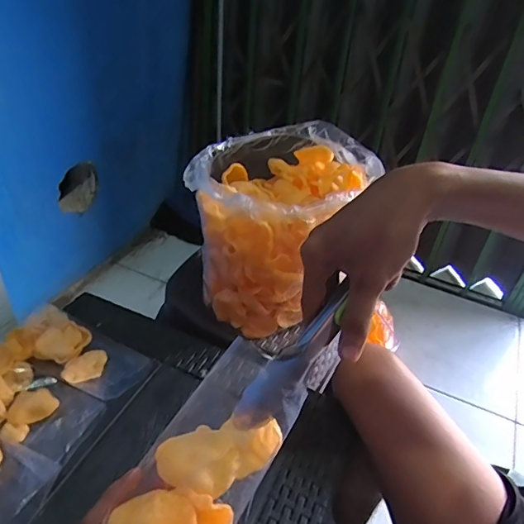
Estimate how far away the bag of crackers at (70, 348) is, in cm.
58.9
